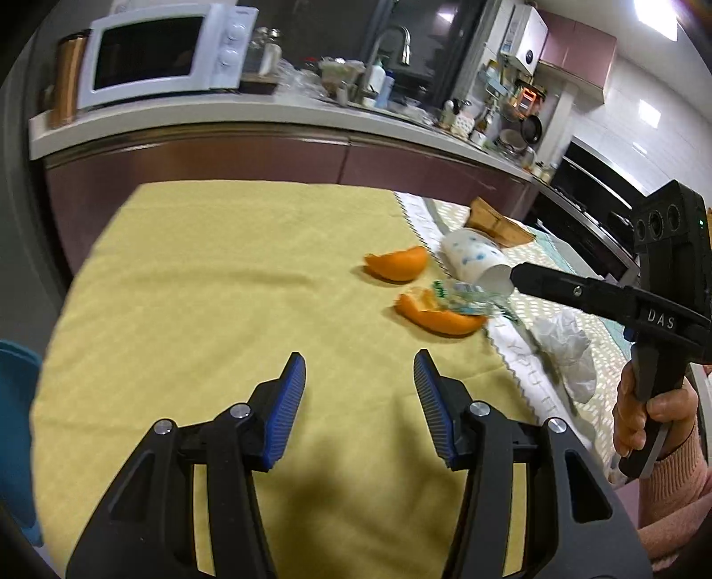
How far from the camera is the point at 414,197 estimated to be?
406mm

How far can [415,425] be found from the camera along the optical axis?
0.493 ft

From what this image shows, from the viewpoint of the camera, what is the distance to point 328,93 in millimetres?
894

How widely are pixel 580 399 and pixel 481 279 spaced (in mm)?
176

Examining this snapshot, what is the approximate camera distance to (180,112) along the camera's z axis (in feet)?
1.144

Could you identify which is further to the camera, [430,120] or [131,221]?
[430,120]

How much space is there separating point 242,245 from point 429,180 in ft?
2.702

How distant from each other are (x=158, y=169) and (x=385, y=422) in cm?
57.5

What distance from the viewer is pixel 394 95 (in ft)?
3.779

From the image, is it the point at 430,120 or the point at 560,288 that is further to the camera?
the point at 430,120

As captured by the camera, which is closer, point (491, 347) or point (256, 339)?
point (256, 339)

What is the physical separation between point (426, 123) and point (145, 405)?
60.27 inches

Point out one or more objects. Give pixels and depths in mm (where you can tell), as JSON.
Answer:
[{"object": "yellow cloth", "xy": [214, 285], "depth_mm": 183}, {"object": "crumpled white tissue", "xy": [565, 352], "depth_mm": 221}, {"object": "clear green-printed wrapper", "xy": [463, 299]}, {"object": "white microwave", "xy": [156, 49]}]

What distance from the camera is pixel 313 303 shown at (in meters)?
0.201

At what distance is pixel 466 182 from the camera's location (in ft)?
3.396

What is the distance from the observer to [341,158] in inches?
25.36

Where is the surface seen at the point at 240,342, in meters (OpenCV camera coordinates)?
(-0.074, 0.034, 0.158)

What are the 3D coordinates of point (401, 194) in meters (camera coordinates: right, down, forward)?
(0.064, -0.141, 0.395)
